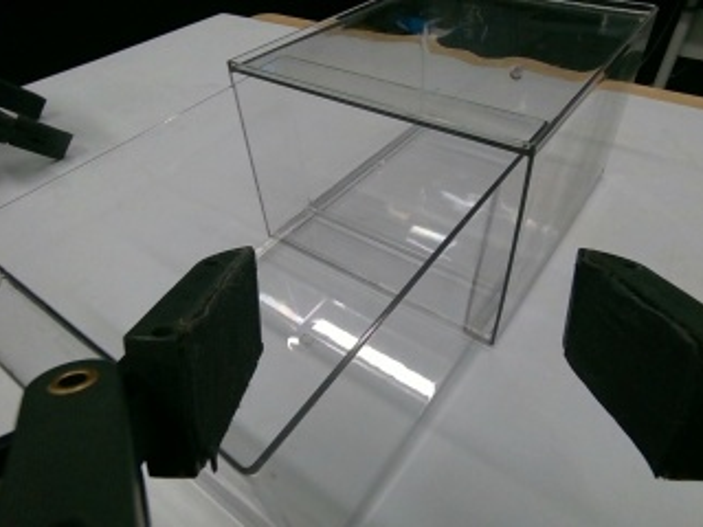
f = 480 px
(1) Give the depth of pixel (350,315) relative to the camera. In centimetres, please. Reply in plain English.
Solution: Measured from the camera, pixel (350,315) is 25.8cm away.
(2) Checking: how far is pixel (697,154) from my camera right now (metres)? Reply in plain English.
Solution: Along the camera's viewing axis, pixel (697,154) is 0.348m out.
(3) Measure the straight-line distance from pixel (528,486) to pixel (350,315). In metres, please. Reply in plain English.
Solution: The direct distance between pixel (528,486) and pixel (350,315) works out to 0.118m.
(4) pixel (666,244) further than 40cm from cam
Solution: no
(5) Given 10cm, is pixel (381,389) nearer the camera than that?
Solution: no
